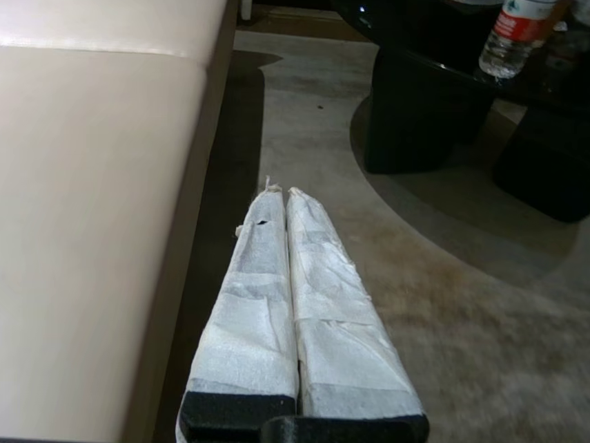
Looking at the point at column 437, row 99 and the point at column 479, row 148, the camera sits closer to the point at column 437, row 99.
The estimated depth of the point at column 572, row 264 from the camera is 1142 millimetres.
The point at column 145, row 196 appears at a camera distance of 461 millimetres.
